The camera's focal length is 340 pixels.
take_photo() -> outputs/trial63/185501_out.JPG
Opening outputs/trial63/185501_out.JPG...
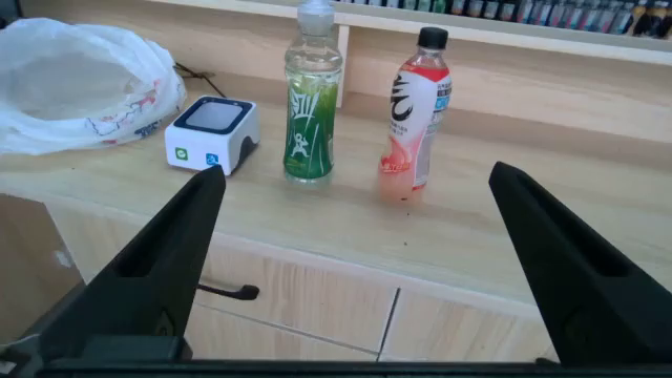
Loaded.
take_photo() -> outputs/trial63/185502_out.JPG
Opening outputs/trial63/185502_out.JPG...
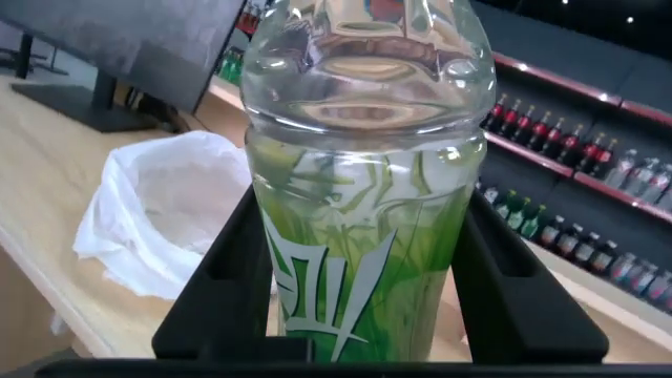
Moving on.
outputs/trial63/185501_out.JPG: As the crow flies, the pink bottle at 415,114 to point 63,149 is 51.1 centimeters.
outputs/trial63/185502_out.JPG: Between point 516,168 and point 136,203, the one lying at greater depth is point 516,168.
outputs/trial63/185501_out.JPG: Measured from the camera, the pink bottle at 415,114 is 37.0 centimeters away.
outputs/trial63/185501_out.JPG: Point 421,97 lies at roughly 35.5 centimeters from the camera.
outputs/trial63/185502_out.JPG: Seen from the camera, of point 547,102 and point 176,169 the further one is point 547,102.
